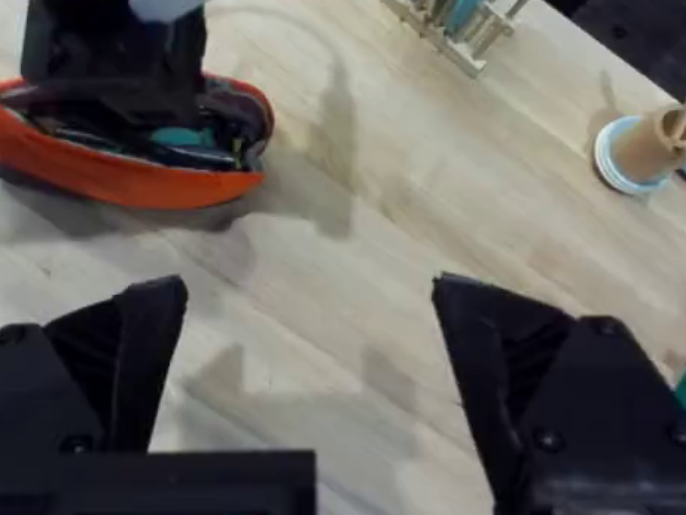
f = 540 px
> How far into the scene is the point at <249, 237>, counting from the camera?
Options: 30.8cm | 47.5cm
47.5cm
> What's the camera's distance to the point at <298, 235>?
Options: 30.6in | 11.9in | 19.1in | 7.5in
19.1in
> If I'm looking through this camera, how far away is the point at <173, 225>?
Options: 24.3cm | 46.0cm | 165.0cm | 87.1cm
46.0cm
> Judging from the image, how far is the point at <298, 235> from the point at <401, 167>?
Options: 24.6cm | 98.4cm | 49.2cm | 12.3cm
12.3cm
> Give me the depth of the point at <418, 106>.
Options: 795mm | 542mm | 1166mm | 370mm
542mm
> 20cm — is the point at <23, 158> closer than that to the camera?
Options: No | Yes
No
